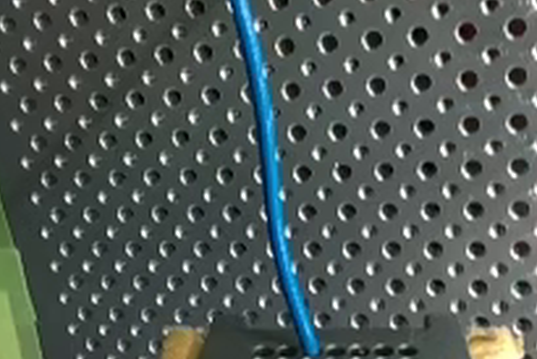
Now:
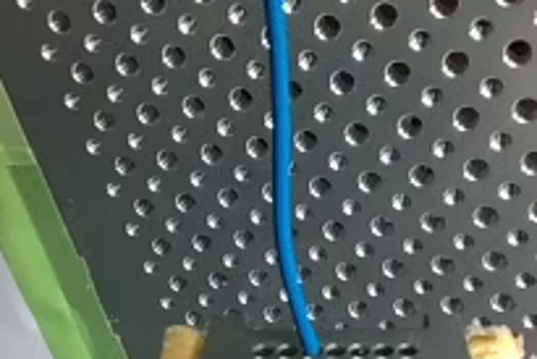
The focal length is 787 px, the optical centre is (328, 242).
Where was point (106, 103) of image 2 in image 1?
out of view
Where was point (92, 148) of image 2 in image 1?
out of view
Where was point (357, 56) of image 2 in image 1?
out of view
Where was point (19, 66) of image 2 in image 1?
out of view
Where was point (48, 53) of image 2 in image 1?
out of view
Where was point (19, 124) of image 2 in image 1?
out of view
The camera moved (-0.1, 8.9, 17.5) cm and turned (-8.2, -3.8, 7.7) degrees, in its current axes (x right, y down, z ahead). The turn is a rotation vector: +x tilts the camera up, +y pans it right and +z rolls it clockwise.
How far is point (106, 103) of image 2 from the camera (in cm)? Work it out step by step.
Match in image 1: out of view, so can't triangulate
Estimated depth ~ 30.7 cm
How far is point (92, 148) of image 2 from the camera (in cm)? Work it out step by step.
Match in image 1: out of view, so can't triangulate
Estimated depth ~ 32.3 cm
